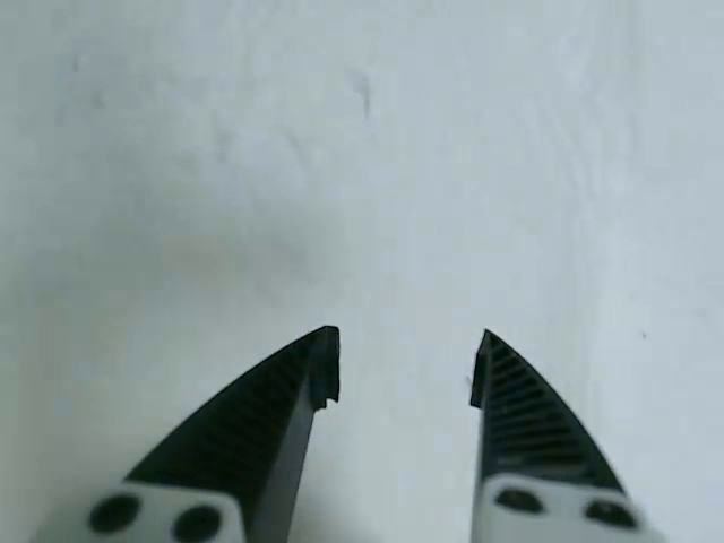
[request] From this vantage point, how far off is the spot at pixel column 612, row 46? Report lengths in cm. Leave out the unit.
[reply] 21.6
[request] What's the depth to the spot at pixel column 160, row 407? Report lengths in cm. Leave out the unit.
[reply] 22.3
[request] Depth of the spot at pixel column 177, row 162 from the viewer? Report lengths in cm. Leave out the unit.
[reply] 22.3
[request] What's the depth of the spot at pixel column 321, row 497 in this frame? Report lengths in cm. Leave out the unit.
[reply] 21.9
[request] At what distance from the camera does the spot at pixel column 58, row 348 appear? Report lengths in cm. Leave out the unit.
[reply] 22.4
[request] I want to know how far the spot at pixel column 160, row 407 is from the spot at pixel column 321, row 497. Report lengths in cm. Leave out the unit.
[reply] 8.0
